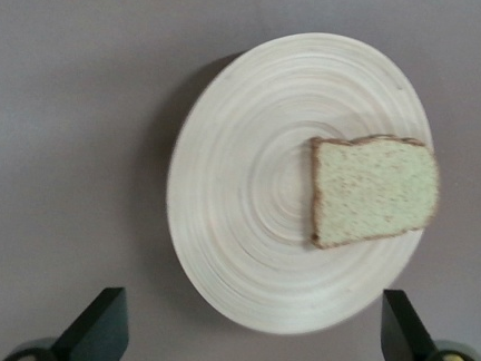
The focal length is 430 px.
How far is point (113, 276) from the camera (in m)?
0.390
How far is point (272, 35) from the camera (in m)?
0.436
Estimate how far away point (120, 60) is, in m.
0.372
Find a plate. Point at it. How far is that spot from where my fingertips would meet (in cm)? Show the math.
Where the fingertips would meet: at (254, 315), depth ≈ 16.4 cm
Plate: at (239, 188), depth ≈ 42.1 cm
Forward = object depth − fingertip depth = 42.1 − 16.4 = 25.7 cm
Right of the fingertips ≈ -3.0 cm
Down from the fingertips ≈ -2.6 cm
Distance = √(forward² + right² + down²) = √(25.7² + (-3.0)² + (-2.6)²) = 26.0 cm
